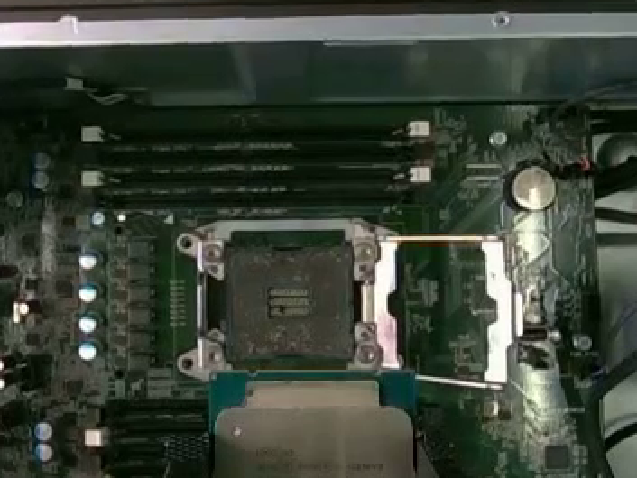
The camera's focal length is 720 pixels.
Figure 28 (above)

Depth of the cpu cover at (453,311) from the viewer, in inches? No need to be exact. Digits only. 13
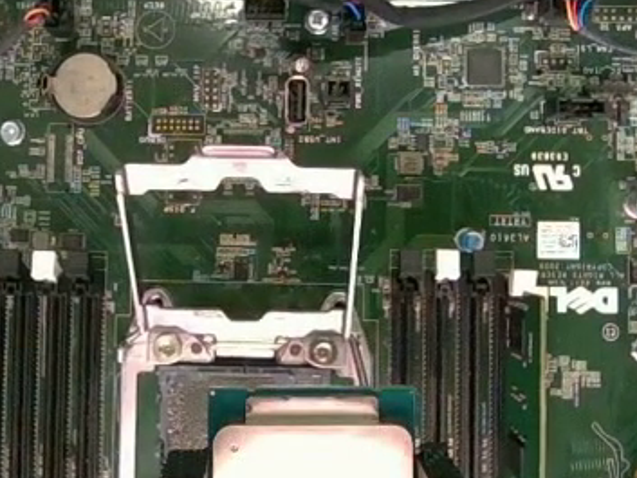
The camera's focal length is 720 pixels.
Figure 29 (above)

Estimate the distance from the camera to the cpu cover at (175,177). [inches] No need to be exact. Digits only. 8
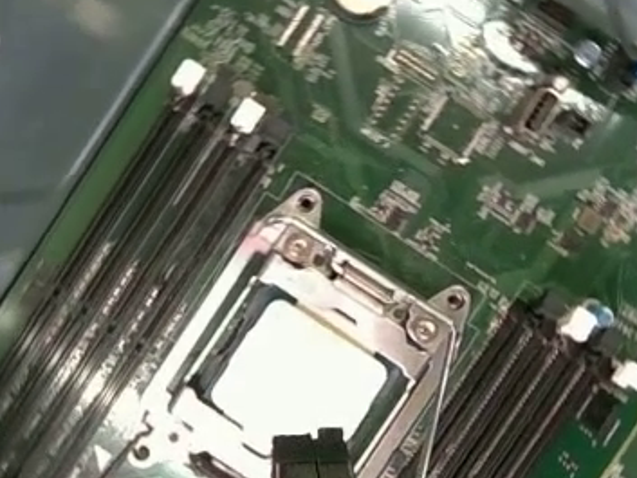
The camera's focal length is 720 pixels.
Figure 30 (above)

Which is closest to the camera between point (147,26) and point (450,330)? point (147,26)
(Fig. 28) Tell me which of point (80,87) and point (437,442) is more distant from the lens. point (80,87)
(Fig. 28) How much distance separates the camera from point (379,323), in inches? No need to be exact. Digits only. 13
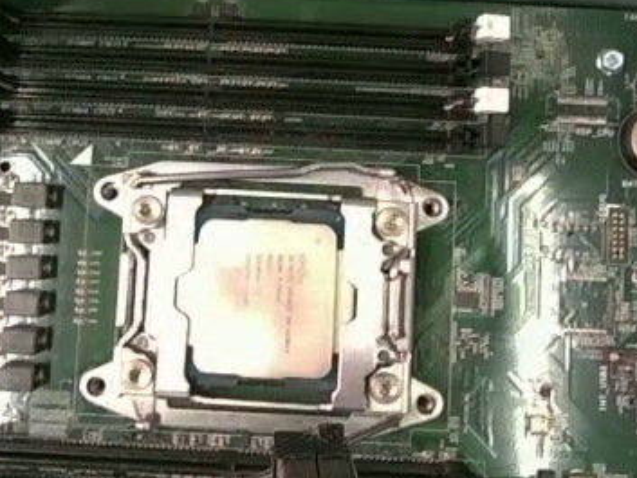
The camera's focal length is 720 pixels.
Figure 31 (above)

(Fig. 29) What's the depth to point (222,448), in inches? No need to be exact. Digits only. 6
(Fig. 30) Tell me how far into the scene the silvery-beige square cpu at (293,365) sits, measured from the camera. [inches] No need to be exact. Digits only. 9
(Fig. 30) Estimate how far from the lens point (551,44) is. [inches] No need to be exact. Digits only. 9
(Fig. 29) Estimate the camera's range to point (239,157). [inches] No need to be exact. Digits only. 8
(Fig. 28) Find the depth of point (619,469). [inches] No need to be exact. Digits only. 14
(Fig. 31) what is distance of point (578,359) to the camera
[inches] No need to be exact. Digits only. 8
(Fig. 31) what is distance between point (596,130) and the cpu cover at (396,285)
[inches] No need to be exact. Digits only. 3
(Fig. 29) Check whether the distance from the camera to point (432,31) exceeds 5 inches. yes
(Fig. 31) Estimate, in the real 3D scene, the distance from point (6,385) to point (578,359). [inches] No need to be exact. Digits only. 6
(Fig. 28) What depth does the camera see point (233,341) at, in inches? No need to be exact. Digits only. 13
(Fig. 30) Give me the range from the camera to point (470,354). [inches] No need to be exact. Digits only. 9
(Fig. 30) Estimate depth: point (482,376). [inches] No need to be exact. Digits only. 9
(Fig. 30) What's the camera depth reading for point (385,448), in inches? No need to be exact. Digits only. 9
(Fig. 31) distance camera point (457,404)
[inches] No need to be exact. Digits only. 8
